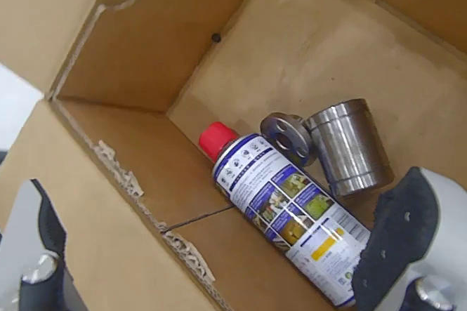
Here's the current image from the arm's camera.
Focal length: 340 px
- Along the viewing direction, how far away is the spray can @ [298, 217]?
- Approx. 0.268m
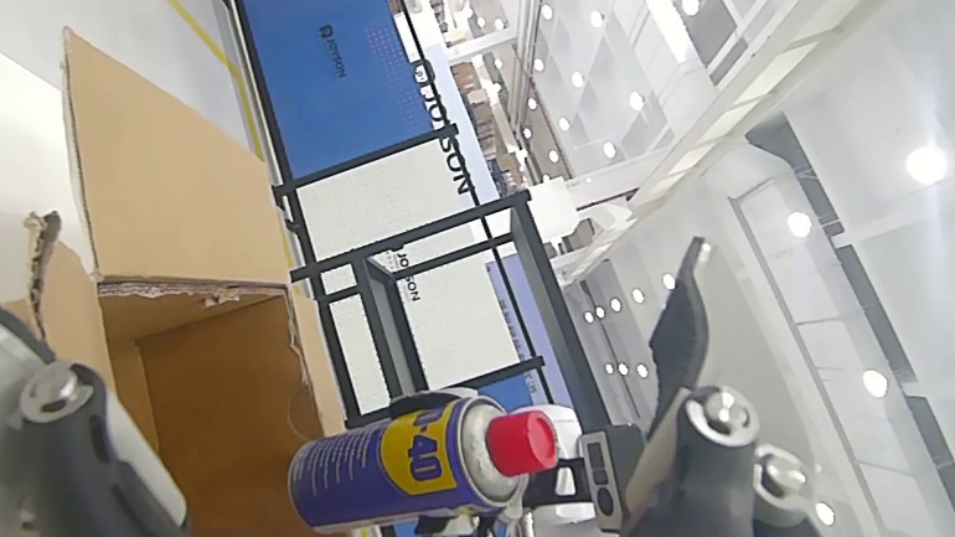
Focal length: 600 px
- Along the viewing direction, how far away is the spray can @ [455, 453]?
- Approx. 0.330m
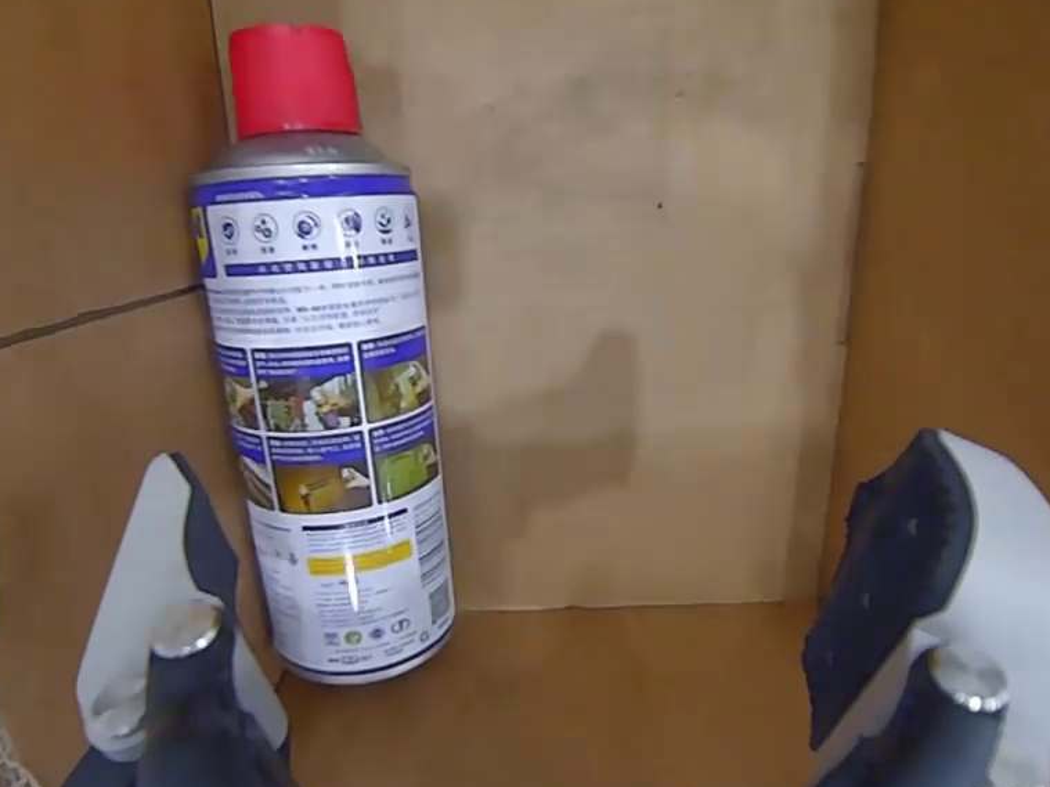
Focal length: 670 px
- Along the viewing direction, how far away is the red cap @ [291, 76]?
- Approx. 0.173m
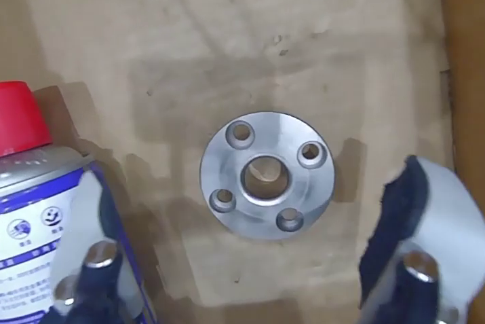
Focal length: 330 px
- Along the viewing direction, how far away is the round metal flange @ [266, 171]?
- Approx. 0.152m
